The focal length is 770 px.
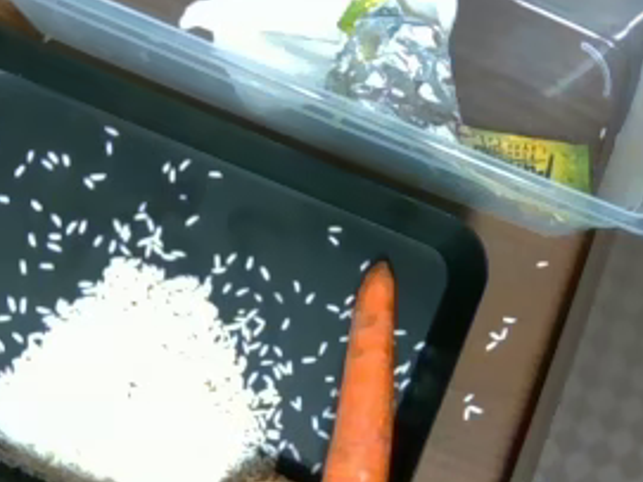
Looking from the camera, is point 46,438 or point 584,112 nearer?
point 46,438

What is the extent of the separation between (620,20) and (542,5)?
1.61 inches

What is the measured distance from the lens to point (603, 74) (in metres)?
0.399

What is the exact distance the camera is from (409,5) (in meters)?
0.363

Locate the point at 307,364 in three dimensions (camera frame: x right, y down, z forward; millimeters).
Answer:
(-6, 59, 369)

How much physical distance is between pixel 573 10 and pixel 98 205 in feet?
0.842

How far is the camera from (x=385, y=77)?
358mm

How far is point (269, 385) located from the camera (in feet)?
1.202

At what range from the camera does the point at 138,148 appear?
379 mm

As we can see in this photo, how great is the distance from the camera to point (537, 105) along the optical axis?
0.394 meters

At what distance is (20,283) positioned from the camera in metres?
0.368

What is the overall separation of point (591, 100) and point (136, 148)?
9.16 inches

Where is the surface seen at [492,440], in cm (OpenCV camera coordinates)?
(8.4, 9.8, 37.2)

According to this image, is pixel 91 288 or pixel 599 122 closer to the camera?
pixel 91 288

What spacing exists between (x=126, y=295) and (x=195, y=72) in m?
0.110

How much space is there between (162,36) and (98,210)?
0.111 metres

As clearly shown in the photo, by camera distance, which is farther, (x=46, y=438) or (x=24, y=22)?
(x=24, y=22)

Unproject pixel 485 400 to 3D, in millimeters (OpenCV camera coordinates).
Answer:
(81, 79, 374)

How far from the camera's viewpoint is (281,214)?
0.378 metres

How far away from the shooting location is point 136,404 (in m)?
0.363

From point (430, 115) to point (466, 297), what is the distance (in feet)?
0.292
